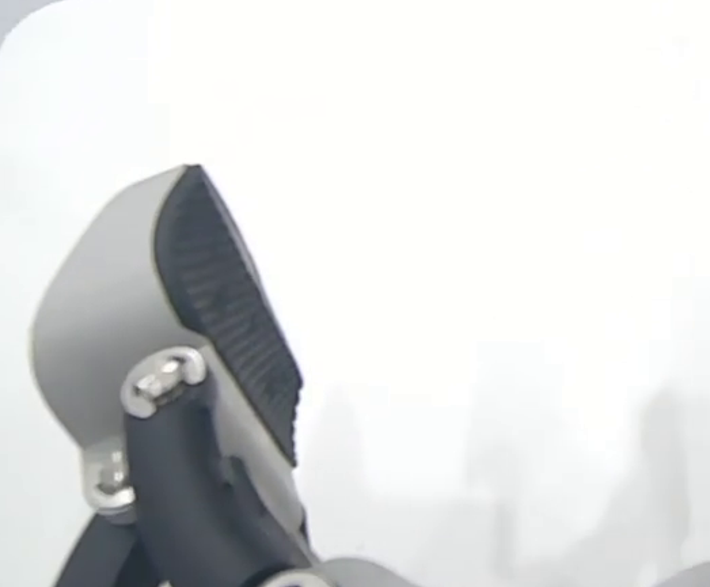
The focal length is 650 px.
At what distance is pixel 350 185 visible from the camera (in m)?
0.299

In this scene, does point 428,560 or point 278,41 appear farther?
point 278,41

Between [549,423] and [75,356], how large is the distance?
16.9cm

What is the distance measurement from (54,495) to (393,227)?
156 millimetres

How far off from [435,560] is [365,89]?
0.704 feet

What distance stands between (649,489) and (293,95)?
246mm

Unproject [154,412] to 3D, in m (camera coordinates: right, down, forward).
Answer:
(-0.023, 0.013, 0.086)

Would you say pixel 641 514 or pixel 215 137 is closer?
pixel 641 514

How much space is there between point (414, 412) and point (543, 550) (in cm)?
6.4

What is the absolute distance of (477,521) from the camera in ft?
0.723

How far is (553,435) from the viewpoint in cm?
22.3

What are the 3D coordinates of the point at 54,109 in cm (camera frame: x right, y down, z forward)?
(-15.9, -10.0, 38.3)

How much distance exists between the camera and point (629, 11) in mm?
298

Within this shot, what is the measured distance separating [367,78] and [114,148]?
0.429 ft

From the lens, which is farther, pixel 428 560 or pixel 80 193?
pixel 80 193

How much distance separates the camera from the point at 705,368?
0.214m

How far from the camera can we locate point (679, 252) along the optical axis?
0.235m

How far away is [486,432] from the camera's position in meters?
0.232

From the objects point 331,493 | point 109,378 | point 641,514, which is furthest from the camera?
point 331,493

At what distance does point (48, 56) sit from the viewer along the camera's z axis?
0.408m

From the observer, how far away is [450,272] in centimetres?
26.4

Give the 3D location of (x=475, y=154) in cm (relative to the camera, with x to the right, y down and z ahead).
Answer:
(5.3, -6.2, 28.7)

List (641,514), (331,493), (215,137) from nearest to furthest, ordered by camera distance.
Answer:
1. (641,514)
2. (331,493)
3. (215,137)
